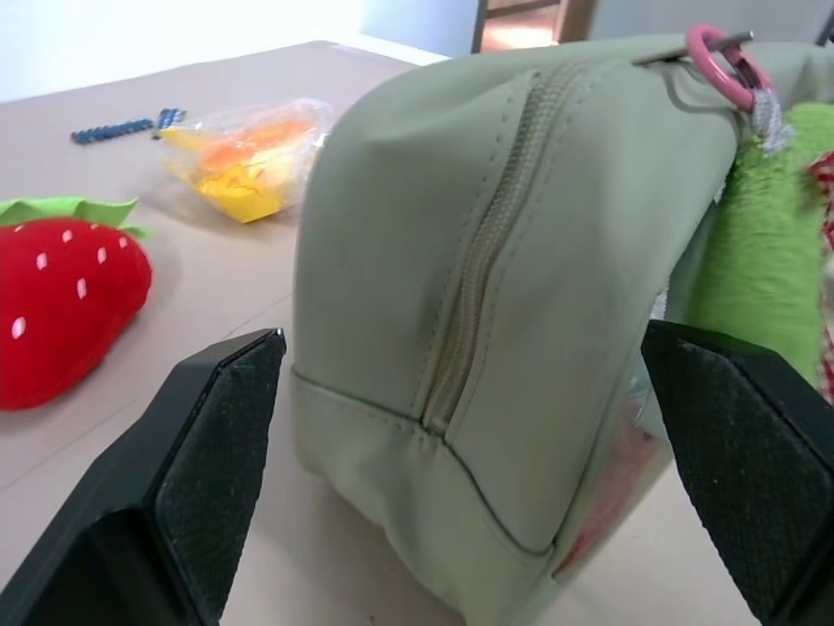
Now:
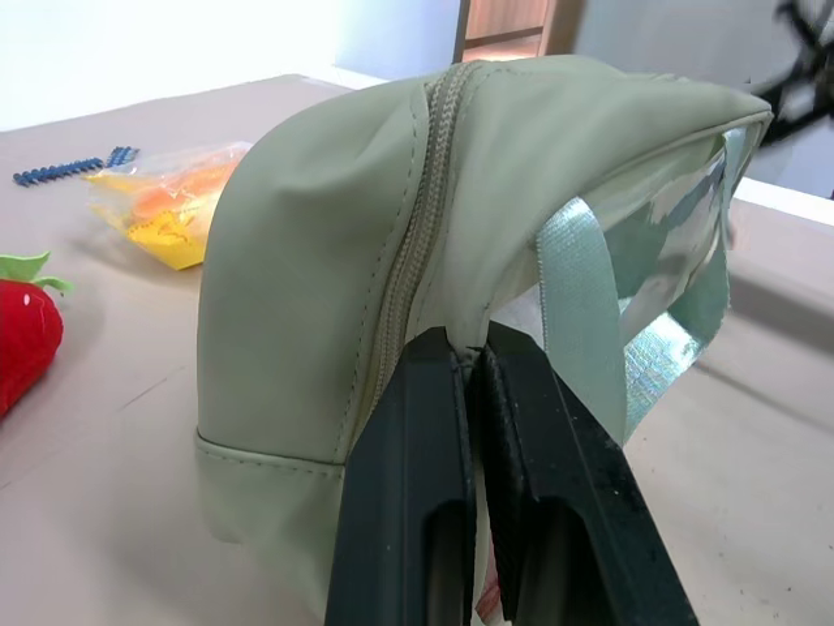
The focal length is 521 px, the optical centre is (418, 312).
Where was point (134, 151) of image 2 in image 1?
[182, 113]
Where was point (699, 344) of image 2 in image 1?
hidden
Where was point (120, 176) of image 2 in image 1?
[188, 131]
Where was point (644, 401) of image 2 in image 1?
hidden
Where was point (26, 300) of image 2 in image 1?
[122, 243]
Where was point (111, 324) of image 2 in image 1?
[187, 272]
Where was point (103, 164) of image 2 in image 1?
[154, 125]
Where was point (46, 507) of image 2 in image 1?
hidden
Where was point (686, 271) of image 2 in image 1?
hidden
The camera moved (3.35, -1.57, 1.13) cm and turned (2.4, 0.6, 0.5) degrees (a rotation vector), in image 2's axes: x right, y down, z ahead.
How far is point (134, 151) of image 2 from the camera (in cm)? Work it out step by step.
Match in image 1: (182, 113)
Lens distortion: small
Without the rotation = (182, 113) rotated by (-2.4, -0.6, -0.5) degrees = (177, 139)
Disparity in x = 177 - 134 = 43 px
Pixels from centre = 177 - 418 = -241 px
Depth = (focal length * move right - pixels from centre * move ahead) / disparity = (521 * 3.35 - (-241) * 1.13) / 43 = (1745.35 - (-272.33)) / 43 = 2017.68 / 43 = 46.9 cm
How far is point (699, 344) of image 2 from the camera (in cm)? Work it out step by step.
Match in image 1: hidden, so can't triangulate
Depth: about 20.8 cm
